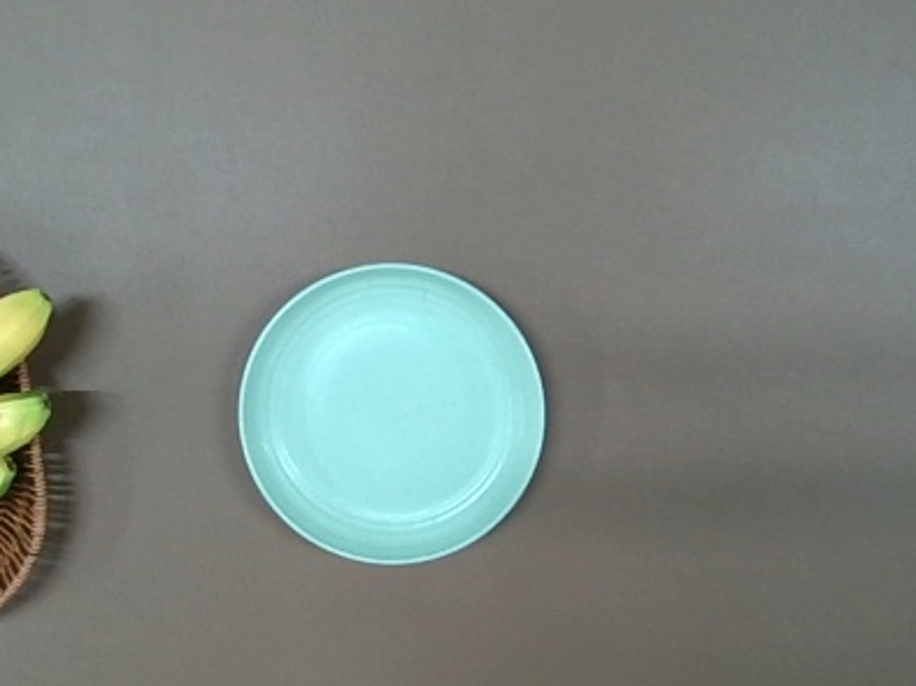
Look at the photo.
<question>I need the width of the pale mint-green plate seen at (391, 391). Report lengths in mm. Number only.</question>
<answer>197</answer>
<question>what depth is the pale mint-green plate seen at (391, 391) at
Report lengths in mm. Number only.</question>
<answer>604</answer>
